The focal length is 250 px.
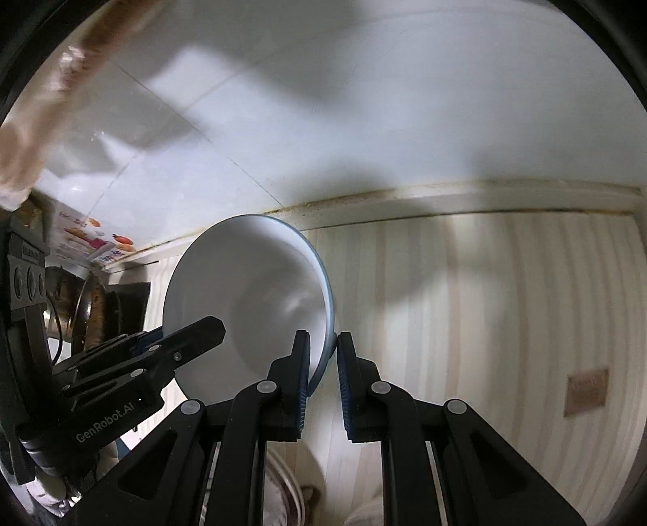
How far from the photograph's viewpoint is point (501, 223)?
242 millimetres

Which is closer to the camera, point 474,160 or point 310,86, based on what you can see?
point 310,86

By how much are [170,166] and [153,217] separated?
0.548 ft

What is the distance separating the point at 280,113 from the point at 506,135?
0.21 m

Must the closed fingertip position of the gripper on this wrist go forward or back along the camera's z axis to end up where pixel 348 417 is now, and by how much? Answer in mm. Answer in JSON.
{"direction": "back", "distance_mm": 60}

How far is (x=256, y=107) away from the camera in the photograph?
6.94 inches

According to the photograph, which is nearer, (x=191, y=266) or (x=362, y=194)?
(x=191, y=266)

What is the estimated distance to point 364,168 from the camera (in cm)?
25.0

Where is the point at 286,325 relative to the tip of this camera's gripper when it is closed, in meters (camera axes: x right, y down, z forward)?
(-0.025, -0.003, 0.036)

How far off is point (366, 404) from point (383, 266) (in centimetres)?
23.8

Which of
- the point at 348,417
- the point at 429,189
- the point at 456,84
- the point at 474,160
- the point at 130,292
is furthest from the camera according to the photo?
the point at 130,292

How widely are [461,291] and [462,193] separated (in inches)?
4.42

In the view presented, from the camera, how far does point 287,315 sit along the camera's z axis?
0.17 metres

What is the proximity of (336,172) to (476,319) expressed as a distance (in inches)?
8.79

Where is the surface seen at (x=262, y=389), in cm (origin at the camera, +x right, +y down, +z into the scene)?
(-1.9, 3.7, 7.3)

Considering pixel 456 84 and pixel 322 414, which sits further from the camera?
pixel 322 414

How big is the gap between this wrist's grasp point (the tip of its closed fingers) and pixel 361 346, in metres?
0.16

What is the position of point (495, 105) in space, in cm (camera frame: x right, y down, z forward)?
(14.8, -14.5, 13.4)

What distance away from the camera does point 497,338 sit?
0.21 meters

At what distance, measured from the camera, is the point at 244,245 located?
6.01 inches

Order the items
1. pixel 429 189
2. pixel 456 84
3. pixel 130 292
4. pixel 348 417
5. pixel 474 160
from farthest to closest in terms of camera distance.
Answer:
pixel 130 292
pixel 429 189
pixel 474 160
pixel 456 84
pixel 348 417

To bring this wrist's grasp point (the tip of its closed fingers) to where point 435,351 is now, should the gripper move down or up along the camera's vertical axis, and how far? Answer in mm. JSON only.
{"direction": "down", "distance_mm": 44}

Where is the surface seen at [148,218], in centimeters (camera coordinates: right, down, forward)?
(-31.5, -10.6, 36.6)

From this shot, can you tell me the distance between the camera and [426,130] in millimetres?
185

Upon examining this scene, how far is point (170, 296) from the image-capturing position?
0.15 m

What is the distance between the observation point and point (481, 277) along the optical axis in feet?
0.78

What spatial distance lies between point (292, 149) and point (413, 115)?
0.12 meters
